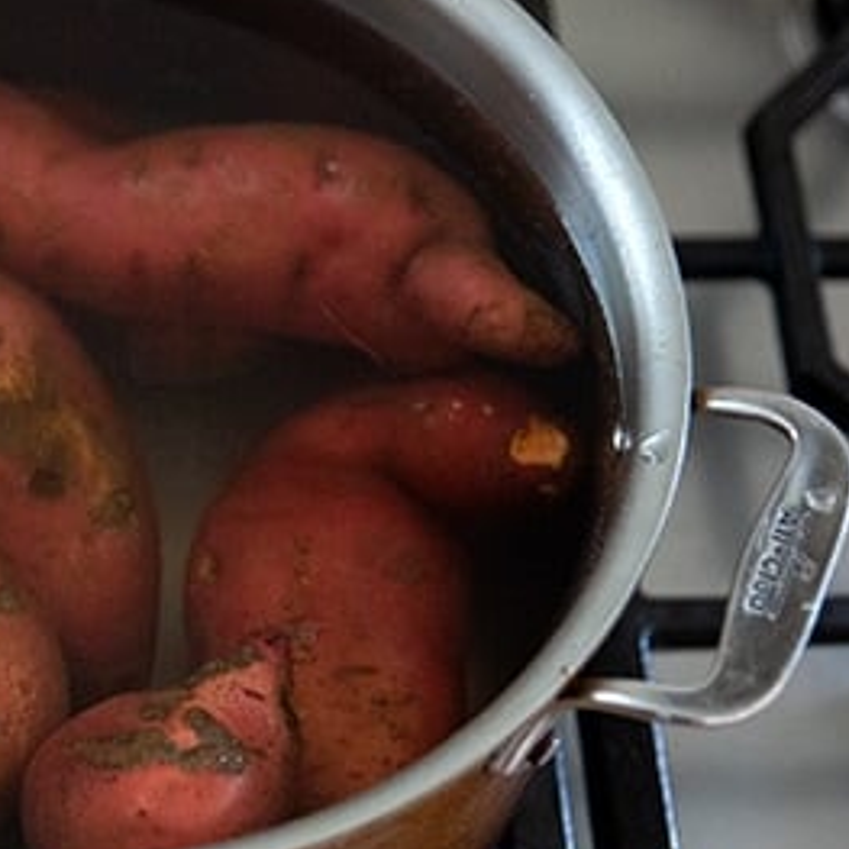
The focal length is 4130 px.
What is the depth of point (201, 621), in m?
0.878
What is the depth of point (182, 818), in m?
0.826
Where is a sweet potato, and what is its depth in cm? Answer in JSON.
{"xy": [201, 214], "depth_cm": 92.1}
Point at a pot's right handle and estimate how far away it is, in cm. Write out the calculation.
Location: (760, 576)
Endpoints: (689, 721), (831, 424)
Span in the image = √((831 - 689)² + (721 - 424)²) = 329 px
Physical span ≈ 6.6 cm
Depth = focal length · physical span / span in the image = 4130 · 6.6 / 329 = 82.9 cm
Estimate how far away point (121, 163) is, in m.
0.930
